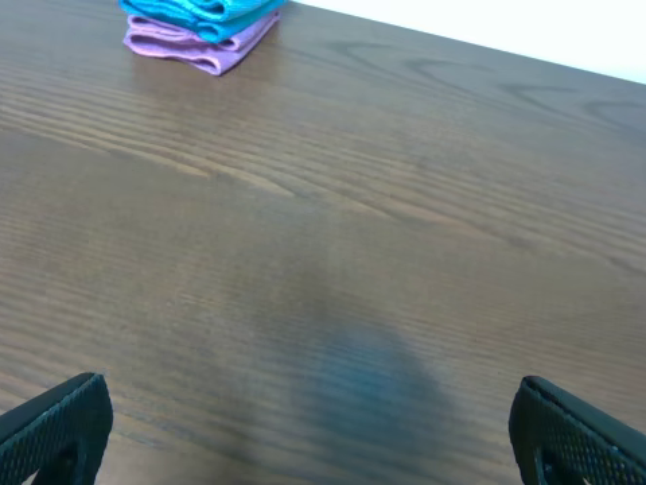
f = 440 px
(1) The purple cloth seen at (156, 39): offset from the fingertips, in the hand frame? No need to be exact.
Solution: 14 cm to the left, 6 cm up and 38 cm forward.
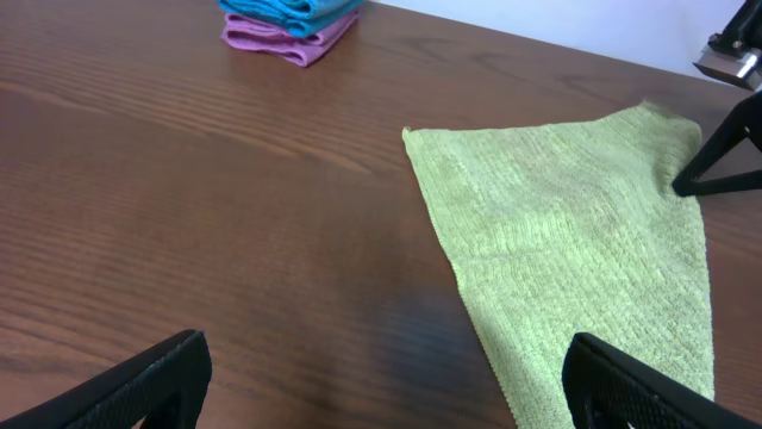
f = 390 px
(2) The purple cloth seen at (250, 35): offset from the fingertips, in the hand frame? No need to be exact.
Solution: 14 cm to the left, 6 cm up and 38 cm forward.
